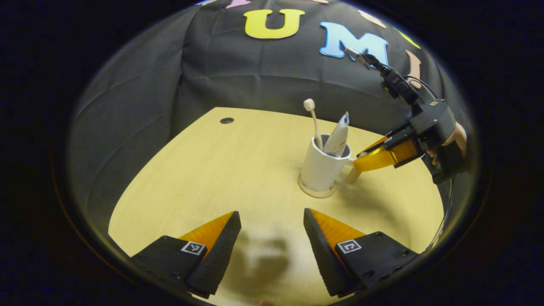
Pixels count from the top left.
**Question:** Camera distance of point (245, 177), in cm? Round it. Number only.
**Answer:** 32

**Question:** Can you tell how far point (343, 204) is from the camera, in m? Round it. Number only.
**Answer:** 0.27

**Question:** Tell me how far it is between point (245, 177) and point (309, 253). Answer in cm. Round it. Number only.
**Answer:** 24

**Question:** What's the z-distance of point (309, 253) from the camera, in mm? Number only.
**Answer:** 185

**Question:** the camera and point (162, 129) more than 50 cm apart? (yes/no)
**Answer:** Yes

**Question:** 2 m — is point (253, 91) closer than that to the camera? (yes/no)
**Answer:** Yes

